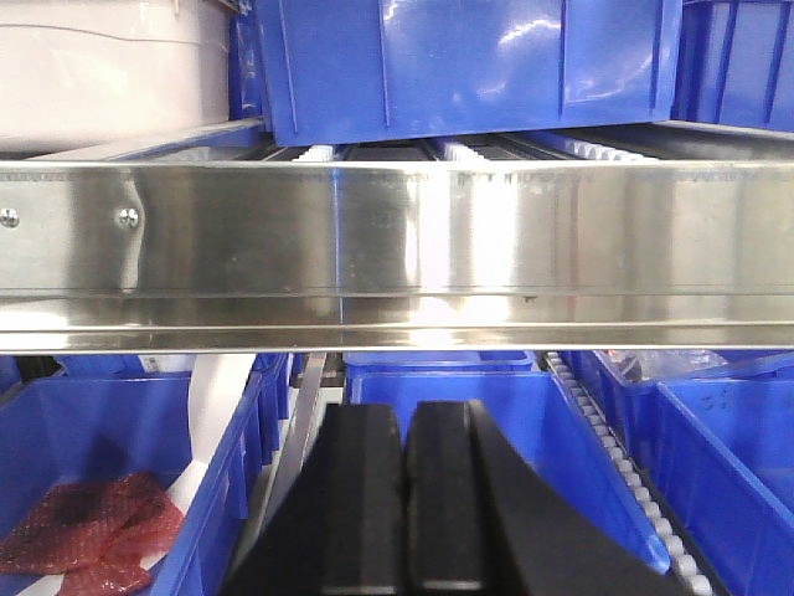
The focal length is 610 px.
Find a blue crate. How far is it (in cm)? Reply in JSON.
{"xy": [360, 68], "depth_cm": 62.1}
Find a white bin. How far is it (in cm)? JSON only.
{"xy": [97, 71], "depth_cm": 52.9}
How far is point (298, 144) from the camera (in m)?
0.653
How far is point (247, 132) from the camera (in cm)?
62.3
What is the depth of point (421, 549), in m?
0.078
